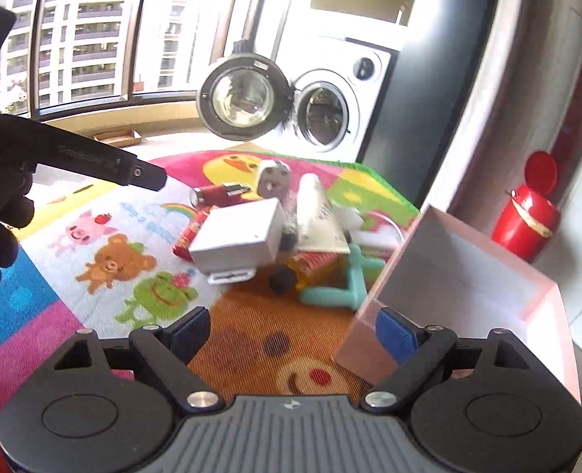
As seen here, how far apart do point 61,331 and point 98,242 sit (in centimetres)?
9.9

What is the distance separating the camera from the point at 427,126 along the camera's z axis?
1079 mm

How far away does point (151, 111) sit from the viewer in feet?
5.974

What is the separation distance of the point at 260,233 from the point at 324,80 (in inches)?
54.42

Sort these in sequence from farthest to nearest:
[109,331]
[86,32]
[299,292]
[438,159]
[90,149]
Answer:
[86,32]
[438,159]
[299,292]
[109,331]
[90,149]

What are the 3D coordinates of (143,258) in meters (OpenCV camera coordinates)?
(-0.130, 0.019, 0.242)

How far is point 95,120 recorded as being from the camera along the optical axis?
1567 millimetres

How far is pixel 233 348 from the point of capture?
0.199 m

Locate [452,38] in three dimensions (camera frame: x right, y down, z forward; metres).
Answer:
(0.626, -0.774, 0.862)

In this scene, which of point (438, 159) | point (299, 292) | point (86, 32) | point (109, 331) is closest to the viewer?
point (109, 331)

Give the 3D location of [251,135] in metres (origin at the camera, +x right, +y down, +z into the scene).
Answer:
(-0.220, -0.568, 1.620)

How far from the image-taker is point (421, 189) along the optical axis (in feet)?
3.897

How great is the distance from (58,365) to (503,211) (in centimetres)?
136.7

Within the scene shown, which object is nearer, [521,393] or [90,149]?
[521,393]

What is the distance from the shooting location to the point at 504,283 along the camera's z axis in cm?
28.6

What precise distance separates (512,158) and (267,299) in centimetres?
133.0

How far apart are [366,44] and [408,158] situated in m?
0.568

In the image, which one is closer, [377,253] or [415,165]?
[377,253]

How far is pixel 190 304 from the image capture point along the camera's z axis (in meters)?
0.221

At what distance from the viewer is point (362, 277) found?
0.260 metres

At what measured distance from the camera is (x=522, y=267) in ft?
0.883

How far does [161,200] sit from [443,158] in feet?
3.653

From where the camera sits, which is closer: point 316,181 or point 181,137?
point 316,181
